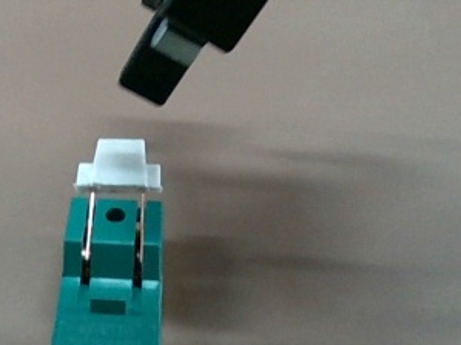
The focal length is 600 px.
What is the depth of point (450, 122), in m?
0.39
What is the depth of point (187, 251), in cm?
31.0
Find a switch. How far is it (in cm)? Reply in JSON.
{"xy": [107, 339], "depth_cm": 23.8}
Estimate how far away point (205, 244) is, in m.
0.31
